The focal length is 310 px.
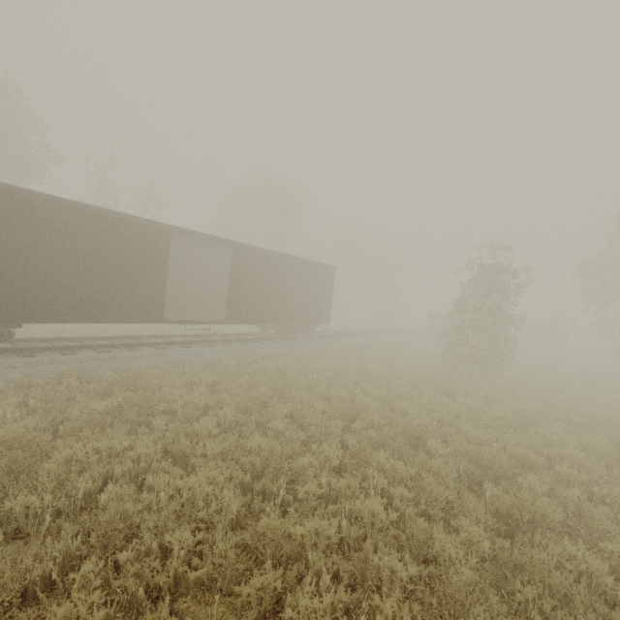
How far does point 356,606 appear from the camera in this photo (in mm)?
3352

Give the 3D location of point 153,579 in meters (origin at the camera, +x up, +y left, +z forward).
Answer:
(-2.85, 1.66, 3.28)

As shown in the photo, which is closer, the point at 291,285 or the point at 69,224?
the point at 69,224

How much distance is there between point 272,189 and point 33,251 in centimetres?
2821

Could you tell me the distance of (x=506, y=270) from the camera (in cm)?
1670

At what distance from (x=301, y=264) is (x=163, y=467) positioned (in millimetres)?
13167

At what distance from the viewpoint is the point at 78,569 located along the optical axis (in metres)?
3.67

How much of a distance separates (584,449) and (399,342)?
16018 mm

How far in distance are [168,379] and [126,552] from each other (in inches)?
276

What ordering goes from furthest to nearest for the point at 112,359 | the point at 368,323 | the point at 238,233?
the point at 368,323, the point at 238,233, the point at 112,359

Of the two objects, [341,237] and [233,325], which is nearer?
[233,325]

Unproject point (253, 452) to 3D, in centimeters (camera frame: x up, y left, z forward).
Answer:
(-277, 110, 600)

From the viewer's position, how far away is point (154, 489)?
4.97 metres

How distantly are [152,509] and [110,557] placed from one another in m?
0.71

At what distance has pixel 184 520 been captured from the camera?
13.7 ft

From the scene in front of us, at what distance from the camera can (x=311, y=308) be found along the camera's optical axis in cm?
1836

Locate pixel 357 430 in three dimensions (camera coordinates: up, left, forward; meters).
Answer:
(-3.11, -1.24, 7.99)

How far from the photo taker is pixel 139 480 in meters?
5.11

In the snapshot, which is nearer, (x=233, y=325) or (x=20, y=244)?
(x=20, y=244)

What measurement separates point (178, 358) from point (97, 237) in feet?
16.2

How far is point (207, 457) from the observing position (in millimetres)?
5754

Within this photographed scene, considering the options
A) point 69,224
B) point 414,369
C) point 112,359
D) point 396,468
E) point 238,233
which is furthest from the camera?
point 238,233
